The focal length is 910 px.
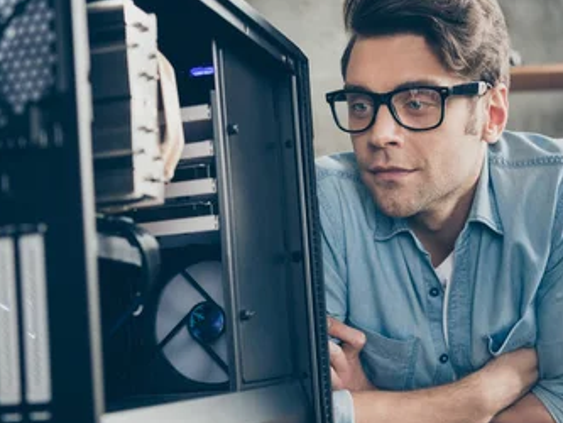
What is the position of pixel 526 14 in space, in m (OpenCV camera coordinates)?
(1.04, -0.83, 3.84)

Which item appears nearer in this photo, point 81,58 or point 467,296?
point 81,58

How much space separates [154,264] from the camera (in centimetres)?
60

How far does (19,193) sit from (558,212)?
1.16 metres

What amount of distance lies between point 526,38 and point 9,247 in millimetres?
3638

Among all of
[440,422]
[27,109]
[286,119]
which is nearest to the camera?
[27,109]

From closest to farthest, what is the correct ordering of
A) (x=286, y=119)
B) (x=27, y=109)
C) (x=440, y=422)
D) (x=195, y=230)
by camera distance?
(x=27, y=109) → (x=195, y=230) → (x=286, y=119) → (x=440, y=422)

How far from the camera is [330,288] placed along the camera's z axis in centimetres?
152

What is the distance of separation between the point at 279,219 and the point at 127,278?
0.22 m

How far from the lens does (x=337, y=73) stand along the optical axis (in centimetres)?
386

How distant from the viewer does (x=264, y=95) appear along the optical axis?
891 millimetres

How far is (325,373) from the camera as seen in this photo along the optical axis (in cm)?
89

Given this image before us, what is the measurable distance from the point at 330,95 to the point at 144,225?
0.78m

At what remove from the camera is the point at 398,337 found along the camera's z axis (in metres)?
1.49

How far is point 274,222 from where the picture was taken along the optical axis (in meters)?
0.87

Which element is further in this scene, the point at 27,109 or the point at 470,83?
the point at 470,83

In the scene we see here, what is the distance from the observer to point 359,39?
149cm

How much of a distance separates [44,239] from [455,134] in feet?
3.59

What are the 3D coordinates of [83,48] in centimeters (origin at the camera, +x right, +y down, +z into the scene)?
(-10, -9, 49)

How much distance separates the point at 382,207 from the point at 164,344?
74 centimetres

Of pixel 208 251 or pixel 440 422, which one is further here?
pixel 440 422

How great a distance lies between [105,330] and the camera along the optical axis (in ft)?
2.59

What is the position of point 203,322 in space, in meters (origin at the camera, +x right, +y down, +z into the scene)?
(-0.07, 0.10, 0.79)
